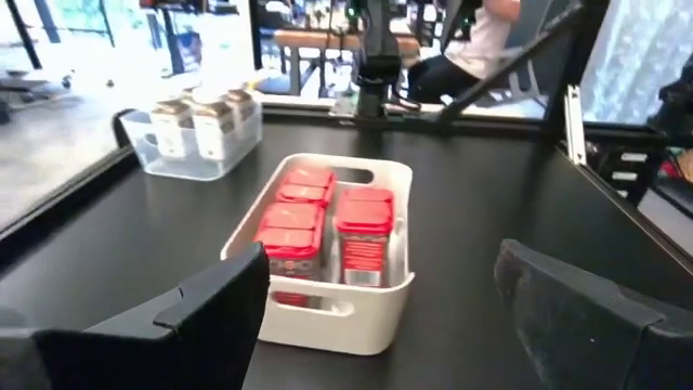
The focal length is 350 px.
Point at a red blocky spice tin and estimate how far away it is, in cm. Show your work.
Location: (364, 220)
Edges: (339, 240), (387, 245)
Size in the image = sqrt((387 - 339)^2 + (245 - 240)^2) = 48 px
True size: about 4.1 cm
Distance from the camera = focal length * true size / size in the image = 350 * 4.1 / 48 = 29.9 cm
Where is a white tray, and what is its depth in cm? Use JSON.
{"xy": [350, 326], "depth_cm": 25.4}
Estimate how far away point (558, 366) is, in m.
0.078
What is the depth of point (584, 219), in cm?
45.7
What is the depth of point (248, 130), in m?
0.582
